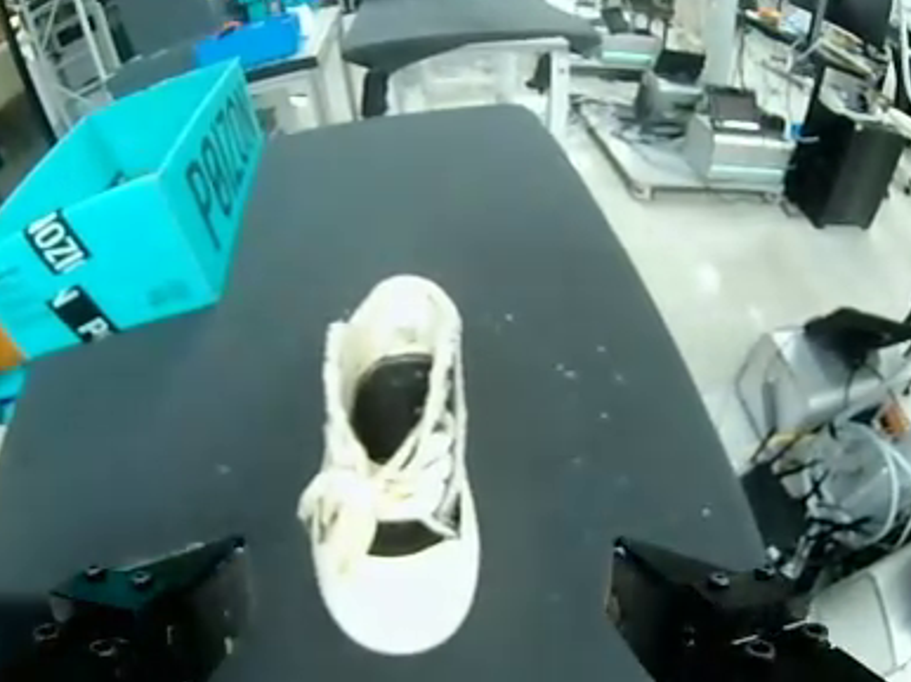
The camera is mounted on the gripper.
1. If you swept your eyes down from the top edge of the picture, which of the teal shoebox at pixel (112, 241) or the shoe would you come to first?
the teal shoebox
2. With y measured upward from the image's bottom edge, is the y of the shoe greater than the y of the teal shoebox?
no
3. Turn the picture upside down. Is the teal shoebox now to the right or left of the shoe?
right
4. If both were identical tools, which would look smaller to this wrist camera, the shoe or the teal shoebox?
the teal shoebox
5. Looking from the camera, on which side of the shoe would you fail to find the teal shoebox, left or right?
right
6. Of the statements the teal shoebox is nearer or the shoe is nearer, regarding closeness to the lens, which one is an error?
the teal shoebox is nearer
